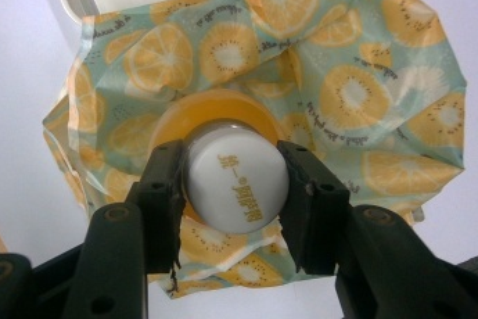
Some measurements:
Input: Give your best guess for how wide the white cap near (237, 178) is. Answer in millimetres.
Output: 32
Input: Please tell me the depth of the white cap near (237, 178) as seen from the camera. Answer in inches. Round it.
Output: 4
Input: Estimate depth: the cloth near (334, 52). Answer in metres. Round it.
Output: 0.22
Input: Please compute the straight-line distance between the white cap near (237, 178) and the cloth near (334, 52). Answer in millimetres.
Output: 174
